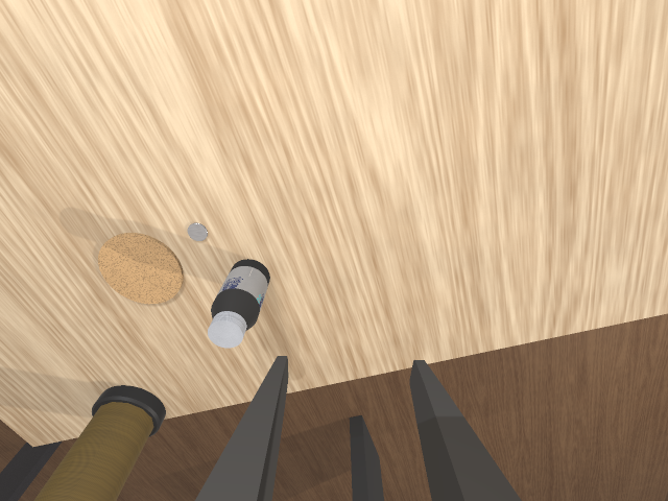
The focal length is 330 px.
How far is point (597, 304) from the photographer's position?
380 mm

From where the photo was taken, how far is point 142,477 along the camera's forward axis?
2.180m

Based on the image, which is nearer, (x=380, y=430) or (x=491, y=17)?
(x=491, y=17)

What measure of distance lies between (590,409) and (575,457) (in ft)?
1.477

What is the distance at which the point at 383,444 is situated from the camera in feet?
6.561

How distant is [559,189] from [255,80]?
0.971 feet

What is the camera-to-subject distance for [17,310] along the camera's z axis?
389 mm

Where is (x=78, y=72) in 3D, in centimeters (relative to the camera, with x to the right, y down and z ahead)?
(-21.0, -14.7, 27.5)

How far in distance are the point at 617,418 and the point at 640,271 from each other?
85.78 inches

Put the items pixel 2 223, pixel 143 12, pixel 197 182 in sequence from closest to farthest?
1. pixel 143 12
2. pixel 197 182
3. pixel 2 223

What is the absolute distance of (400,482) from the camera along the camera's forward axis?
2190 millimetres

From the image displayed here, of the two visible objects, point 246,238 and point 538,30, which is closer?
point 538,30

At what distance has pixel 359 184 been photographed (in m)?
0.317

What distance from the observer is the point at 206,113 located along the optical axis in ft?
0.946

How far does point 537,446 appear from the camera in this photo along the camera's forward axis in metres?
2.000

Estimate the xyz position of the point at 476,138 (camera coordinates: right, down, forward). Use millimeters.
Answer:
(127, -100, 297)

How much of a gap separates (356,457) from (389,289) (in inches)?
64.72
